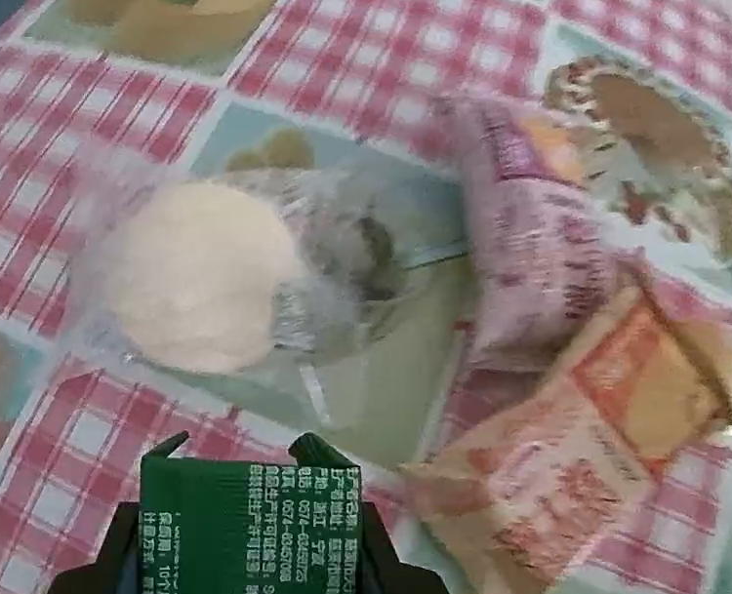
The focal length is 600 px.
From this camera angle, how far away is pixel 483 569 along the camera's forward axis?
15.7 centimetres

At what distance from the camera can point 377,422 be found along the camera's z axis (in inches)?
7.23

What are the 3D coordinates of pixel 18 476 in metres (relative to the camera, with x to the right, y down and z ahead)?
(-0.107, 0.055, 0.158)

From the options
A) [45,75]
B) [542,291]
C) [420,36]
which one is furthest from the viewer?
[420,36]

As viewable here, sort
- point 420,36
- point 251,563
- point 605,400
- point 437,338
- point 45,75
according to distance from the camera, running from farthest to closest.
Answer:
point 420,36 > point 45,75 > point 437,338 > point 605,400 > point 251,563

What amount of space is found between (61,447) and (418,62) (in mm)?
211

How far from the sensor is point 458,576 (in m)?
0.166

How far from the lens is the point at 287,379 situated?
0.607 ft

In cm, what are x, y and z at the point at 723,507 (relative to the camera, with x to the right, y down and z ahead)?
(14.0, 7.2, 18.9)

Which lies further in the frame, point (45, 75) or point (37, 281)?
point (45, 75)

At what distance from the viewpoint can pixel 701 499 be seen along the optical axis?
189mm

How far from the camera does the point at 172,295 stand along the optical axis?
0.500 ft

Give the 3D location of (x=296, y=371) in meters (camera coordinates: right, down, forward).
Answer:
(-0.022, 0.023, 0.187)

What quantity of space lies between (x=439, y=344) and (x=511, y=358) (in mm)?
27

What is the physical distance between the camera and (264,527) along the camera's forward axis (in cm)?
9.3

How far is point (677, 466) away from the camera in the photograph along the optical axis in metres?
0.193

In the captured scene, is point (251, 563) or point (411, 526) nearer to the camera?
point (251, 563)

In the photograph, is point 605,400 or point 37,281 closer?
point 605,400

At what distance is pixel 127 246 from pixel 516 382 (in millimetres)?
130

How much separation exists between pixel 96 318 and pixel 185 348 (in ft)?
0.156

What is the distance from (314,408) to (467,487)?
56mm

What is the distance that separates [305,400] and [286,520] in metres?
0.089

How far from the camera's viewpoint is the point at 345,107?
0.236 meters
